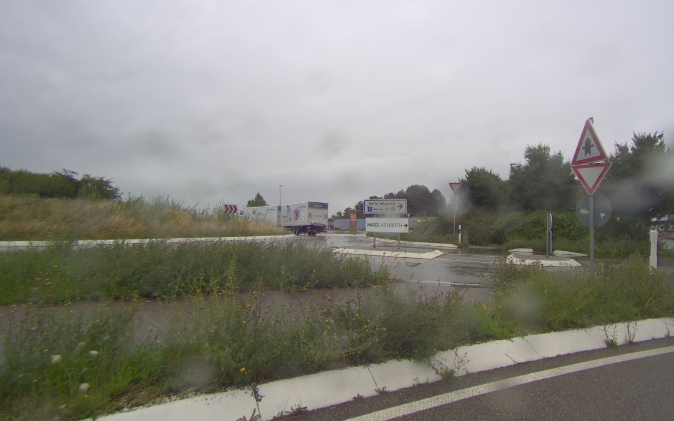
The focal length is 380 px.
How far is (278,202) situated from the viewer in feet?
159

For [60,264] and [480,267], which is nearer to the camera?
[60,264]

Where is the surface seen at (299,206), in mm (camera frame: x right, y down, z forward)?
(-4242, -409, 42723)

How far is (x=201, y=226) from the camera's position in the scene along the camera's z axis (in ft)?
72.8

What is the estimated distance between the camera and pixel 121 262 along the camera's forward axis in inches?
242

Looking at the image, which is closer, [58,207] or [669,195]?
[669,195]

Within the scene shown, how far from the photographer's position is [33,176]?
27985 mm

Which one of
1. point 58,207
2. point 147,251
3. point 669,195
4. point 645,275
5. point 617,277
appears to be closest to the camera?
point 645,275

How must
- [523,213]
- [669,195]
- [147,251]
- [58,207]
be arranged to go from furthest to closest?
1. [523,213]
2. [58,207]
3. [669,195]
4. [147,251]

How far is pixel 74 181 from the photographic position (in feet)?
110

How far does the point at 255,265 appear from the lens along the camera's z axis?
6852 mm

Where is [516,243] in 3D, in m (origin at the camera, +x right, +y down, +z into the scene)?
(9.62, 1.71, 20.13)

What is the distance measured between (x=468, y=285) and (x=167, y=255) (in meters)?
5.75

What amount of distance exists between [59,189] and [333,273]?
33.2m

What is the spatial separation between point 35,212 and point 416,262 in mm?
18715

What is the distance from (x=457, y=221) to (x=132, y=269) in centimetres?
2505

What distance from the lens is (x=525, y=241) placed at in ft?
65.4

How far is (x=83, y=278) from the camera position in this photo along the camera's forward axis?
5.92m

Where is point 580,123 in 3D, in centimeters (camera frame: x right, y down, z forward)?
(429, -147, 664)

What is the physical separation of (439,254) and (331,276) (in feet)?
27.5

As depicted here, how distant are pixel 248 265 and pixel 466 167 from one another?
32857 millimetres

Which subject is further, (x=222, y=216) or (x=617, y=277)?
(x=222, y=216)

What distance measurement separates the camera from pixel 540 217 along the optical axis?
24000 millimetres
